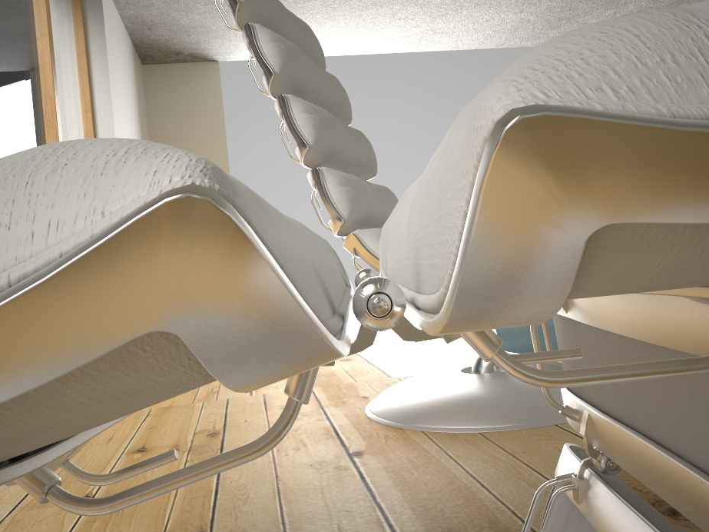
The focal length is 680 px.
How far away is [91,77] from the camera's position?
454 cm

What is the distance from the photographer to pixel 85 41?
4528 millimetres

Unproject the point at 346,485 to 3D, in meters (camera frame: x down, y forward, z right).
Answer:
(0.33, 1.02, -0.01)

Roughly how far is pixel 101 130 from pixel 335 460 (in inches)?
157

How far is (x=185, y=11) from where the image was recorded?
5392 millimetres

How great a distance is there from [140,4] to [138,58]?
1.25 metres

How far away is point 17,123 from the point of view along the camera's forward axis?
2.93 m

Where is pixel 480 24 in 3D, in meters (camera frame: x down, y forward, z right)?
(-2.30, 6.42, 1.20)

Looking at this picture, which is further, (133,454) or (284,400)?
(284,400)

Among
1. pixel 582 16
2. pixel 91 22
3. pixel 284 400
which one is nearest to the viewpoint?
pixel 284 400

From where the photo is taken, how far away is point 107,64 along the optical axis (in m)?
4.56

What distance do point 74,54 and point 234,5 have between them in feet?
11.0

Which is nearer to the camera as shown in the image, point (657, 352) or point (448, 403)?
point (657, 352)

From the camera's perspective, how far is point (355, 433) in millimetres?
1320

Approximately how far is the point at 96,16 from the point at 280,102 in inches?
152

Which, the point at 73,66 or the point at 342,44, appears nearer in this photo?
the point at 73,66

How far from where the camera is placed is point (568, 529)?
56 cm

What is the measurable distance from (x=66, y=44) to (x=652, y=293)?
4.38 meters

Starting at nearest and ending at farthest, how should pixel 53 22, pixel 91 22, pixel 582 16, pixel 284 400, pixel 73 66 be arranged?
pixel 284 400 < pixel 53 22 < pixel 73 66 < pixel 91 22 < pixel 582 16

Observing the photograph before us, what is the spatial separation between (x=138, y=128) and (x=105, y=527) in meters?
5.38

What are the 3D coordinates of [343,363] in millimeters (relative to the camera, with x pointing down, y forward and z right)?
(320, 2252, -35)

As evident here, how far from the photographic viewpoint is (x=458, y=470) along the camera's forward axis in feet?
3.42

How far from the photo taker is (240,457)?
0.72 ft
